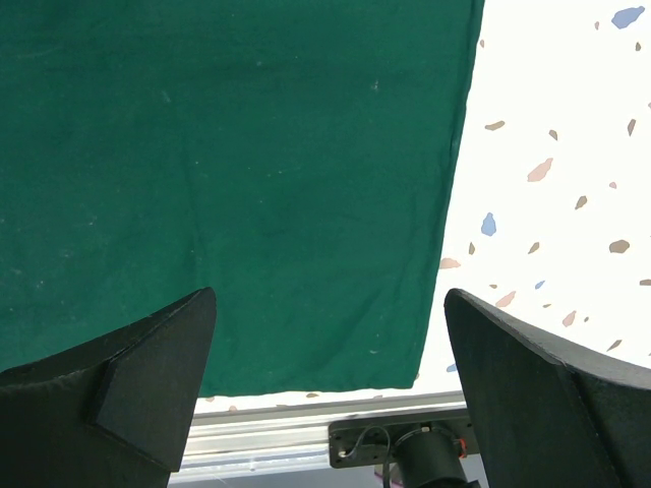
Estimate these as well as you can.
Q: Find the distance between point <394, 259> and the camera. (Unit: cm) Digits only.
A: 31.8
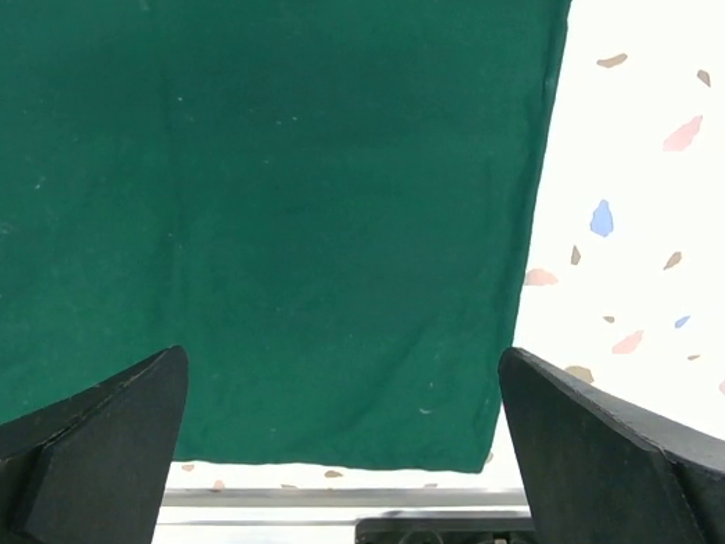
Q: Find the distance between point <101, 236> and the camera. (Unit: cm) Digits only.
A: 28.6
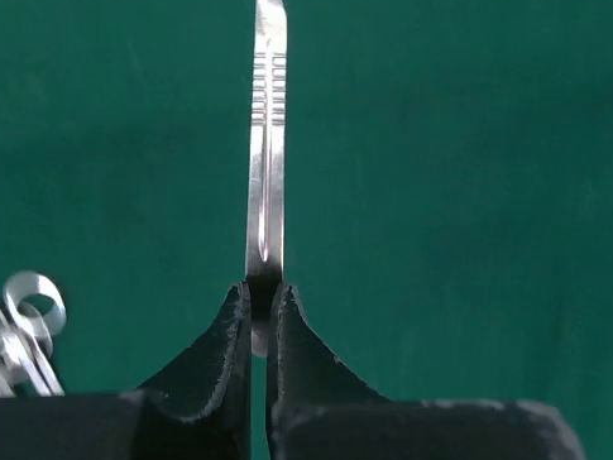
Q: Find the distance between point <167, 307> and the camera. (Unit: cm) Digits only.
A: 25.8
